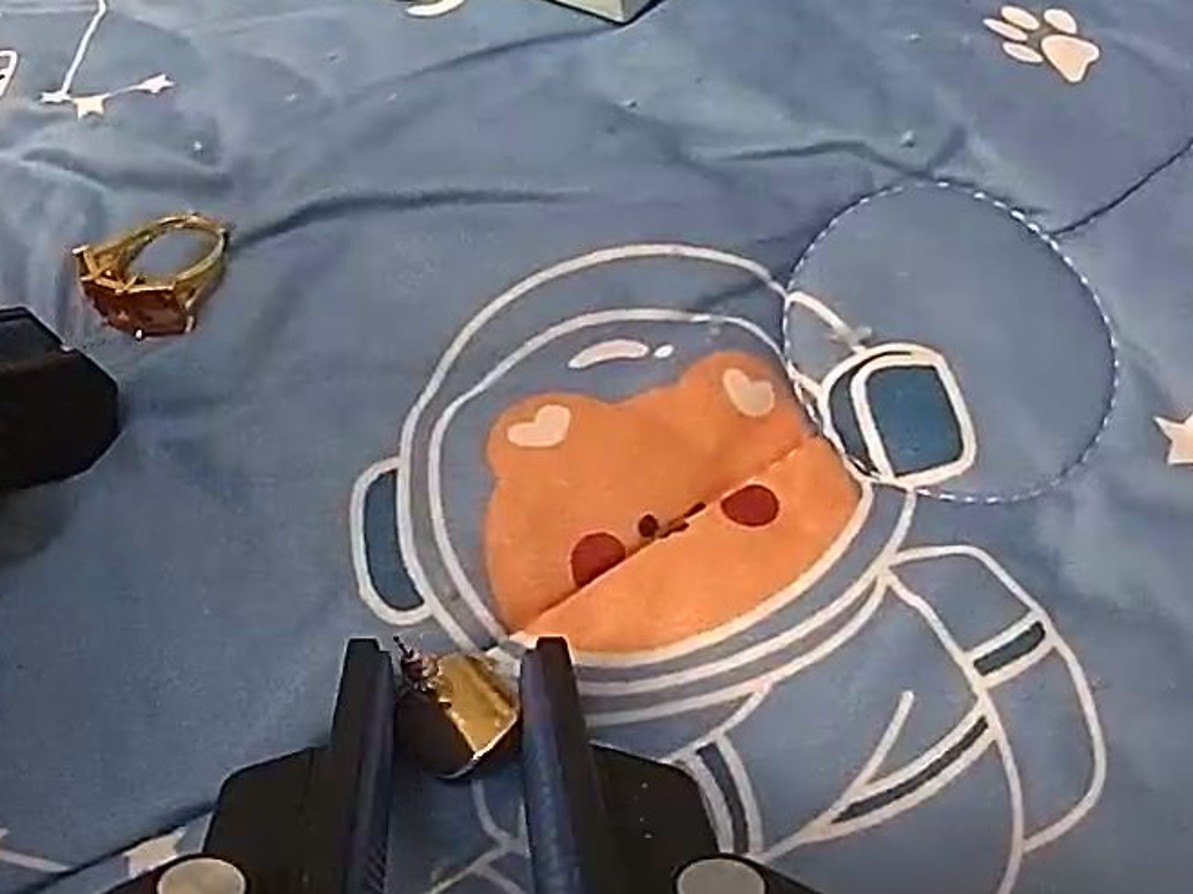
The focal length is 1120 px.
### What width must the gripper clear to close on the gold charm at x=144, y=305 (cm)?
2.3 cm

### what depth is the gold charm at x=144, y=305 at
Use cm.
16.9 cm

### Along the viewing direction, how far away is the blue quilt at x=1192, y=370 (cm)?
13.2 cm

